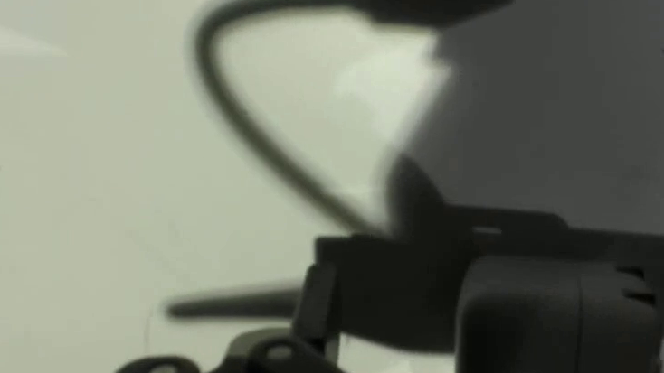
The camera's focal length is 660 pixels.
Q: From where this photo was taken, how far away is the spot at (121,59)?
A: 185 millimetres
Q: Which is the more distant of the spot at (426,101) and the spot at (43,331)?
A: the spot at (43,331)
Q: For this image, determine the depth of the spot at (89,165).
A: 199 millimetres
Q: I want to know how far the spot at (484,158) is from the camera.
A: 165 millimetres
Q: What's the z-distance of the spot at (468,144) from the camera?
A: 165 millimetres
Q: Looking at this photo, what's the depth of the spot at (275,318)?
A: 197 millimetres
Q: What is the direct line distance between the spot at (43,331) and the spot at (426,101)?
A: 147 millimetres
